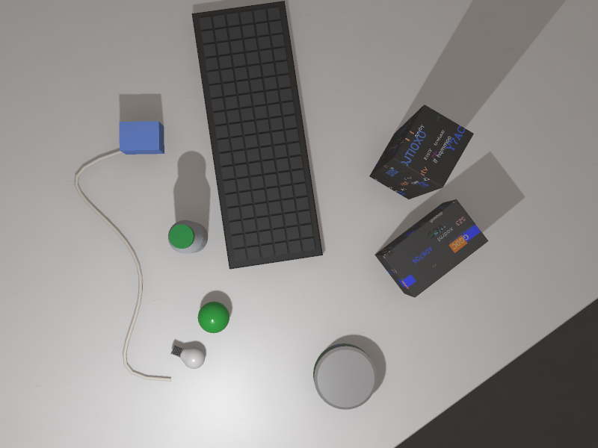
[INFO] depth at the box @ (x=421, y=154) (cm): 79.6
[INFO] depth of the block @ (x=141, y=137) (cm): 95.5
[INFO] measured depth of the surface at (x=446, y=48) (cm): 101.4
[INFO] the bottle @ (x=187, y=237) distance to camera (cm): 88.1
[INFO] Euclidean the surface at (x=559, y=320)–the surface at (x=282, y=118) (cm): 48.0
[INFO] depth at the can @ (x=344, y=376) (cm): 96.1
[INFO] the surface at (x=224, y=321) distance from viewpoint (cm): 95.9
[INFO] the surface at (x=525, y=175) camera distance (cm): 101.2
